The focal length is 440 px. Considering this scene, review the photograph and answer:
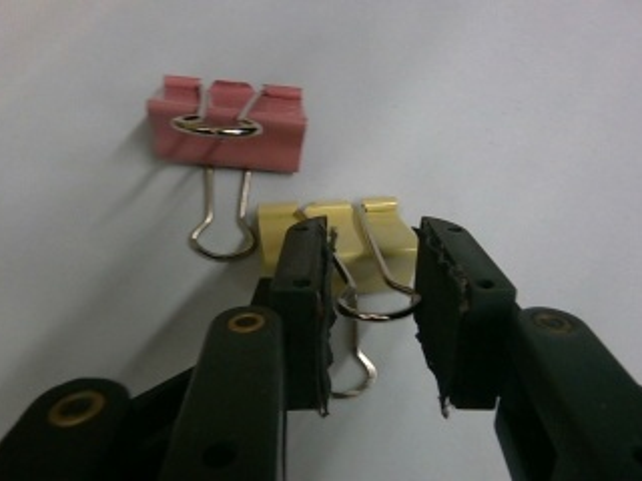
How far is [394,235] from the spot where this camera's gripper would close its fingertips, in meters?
0.011

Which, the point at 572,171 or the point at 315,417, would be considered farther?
the point at 572,171

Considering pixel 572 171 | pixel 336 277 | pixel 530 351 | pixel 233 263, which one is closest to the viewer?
pixel 530 351

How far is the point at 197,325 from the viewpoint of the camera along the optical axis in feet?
0.397

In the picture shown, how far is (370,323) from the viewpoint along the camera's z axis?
12.3 cm

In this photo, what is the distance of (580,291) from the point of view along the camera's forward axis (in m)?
0.139

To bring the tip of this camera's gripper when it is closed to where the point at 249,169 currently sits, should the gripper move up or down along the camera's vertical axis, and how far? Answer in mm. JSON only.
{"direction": "up", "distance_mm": 29}

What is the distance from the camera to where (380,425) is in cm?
12.1

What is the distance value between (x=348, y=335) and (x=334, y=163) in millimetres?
54

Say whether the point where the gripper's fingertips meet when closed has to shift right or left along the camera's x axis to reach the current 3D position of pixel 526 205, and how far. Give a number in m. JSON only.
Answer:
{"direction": "right", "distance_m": 0.057}

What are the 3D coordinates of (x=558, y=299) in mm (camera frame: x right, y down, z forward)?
(77, 19, 138)

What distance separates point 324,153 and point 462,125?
50mm

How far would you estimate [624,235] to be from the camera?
0.147 m

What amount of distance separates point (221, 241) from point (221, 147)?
0.088 ft

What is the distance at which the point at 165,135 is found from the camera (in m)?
0.120

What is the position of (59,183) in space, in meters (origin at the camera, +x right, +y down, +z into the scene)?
(-0.075, -0.016, 0.125)

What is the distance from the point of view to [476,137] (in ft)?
0.487

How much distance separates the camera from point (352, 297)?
0.107 meters

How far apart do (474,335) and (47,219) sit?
0.116 metres

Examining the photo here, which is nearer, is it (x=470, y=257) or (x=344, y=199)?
(x=470, y=257)

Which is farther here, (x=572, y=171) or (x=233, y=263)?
(x=572, y=171)

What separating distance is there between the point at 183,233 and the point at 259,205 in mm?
23

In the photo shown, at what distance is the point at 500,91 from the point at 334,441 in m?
0.130

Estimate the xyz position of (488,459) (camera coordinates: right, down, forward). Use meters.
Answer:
(0.048, 0.063, 0.122)

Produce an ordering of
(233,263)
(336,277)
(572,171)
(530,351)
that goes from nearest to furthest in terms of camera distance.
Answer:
(530,351), (336,277), (233,263), (572,171)

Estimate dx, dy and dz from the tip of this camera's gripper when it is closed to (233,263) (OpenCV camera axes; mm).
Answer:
(-38, -1, 13)

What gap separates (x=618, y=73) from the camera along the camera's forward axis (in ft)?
0.541
